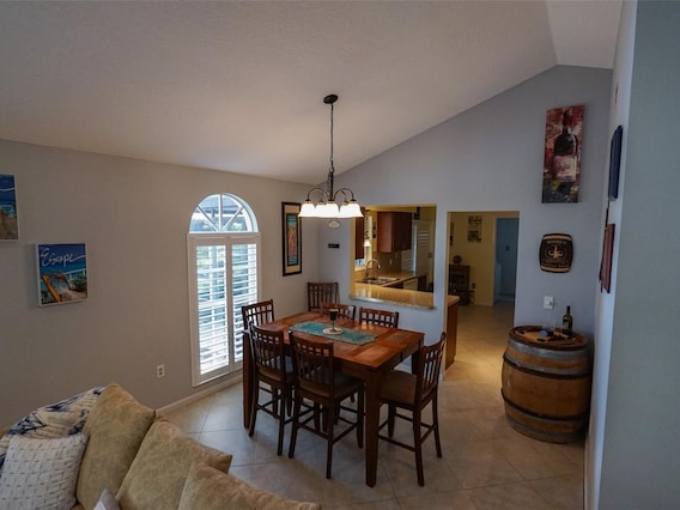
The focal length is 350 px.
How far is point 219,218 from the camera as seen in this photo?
392 cm

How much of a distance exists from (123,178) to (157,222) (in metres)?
0.46

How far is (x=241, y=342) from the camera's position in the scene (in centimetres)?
424

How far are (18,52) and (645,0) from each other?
9.34ft

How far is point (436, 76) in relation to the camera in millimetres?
2961

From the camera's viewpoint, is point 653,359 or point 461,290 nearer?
point 653,359

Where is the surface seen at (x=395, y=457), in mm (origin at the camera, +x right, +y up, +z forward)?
(455, -1651, 2814)

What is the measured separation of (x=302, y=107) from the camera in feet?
9.67

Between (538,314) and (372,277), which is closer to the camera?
(538,314)

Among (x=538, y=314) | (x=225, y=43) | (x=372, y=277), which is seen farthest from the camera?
(x=372, y=277)

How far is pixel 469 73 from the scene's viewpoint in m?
3.08

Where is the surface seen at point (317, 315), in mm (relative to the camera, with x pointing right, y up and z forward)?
(-237, -655, 3750)

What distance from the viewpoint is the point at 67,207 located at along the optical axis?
2698mm

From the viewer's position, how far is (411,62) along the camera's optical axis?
2.67m

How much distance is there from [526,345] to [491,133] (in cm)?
224

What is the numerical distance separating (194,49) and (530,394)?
3.60 metres

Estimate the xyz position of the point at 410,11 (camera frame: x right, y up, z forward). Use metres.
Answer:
(0.43, 1.51, 2.14)

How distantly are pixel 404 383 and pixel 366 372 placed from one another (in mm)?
496

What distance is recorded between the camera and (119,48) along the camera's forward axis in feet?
6.25

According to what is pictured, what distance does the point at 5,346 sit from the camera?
2.44 metres

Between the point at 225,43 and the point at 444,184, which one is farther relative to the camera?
the point at 444,184

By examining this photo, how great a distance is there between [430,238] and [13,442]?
23.7 ft

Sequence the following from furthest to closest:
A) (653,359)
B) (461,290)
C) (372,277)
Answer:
1. (461,290)
2. (372,277)
3. (653,359)
